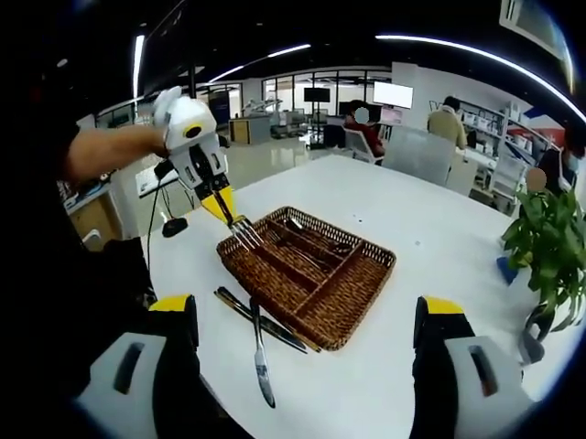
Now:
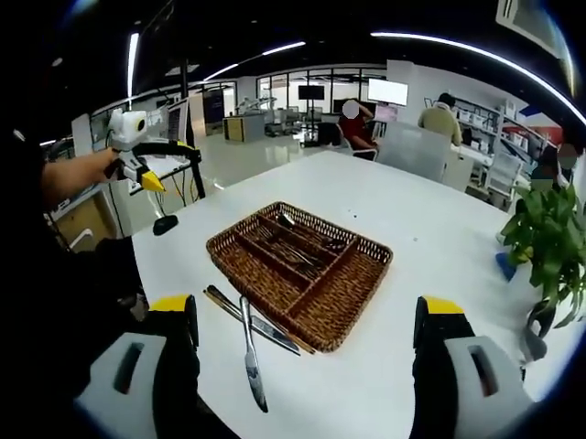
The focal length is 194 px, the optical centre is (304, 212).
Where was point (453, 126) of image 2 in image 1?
[458, 129]
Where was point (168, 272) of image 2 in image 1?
[179, 273]
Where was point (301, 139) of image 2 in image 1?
[307, 141]
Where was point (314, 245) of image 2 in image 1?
[321, 249]
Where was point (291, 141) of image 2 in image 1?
[297, 143]
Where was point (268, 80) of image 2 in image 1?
[274, 81]
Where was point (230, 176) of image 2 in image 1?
[237, 180]
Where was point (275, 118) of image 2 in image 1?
[280, 120]
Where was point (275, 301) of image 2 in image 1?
[283, 302]
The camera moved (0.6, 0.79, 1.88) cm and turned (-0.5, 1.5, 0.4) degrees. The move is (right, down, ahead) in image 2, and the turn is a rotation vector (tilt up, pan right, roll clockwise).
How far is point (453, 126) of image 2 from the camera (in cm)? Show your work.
Match in image 1: (458, 129)
Lens distortion: too large to triangulate
Depth ≈ 152.4 cm
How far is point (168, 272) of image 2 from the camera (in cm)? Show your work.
Match in image 1: (179, 273)
Lens distortion: too large to triangulate
Depth ≈ 38.3 cm
